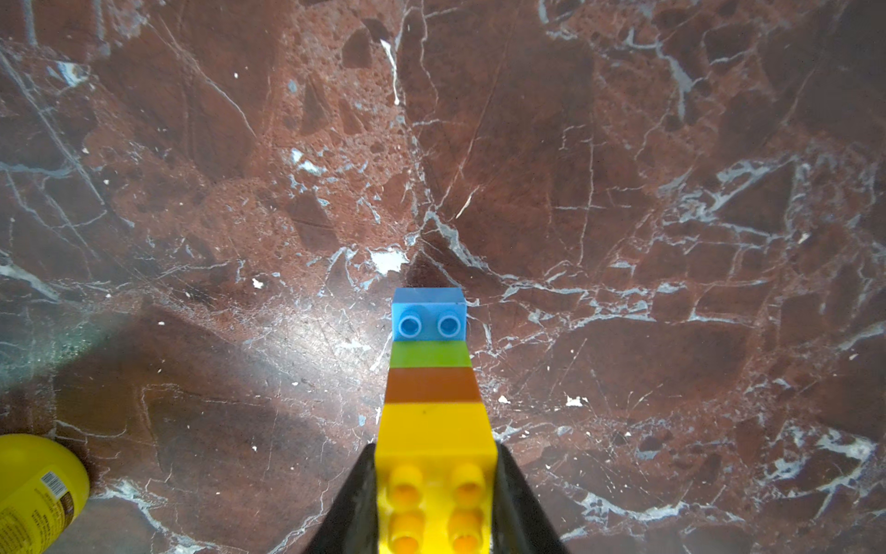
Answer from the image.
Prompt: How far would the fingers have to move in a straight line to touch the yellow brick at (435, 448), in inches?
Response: about 0.7 in

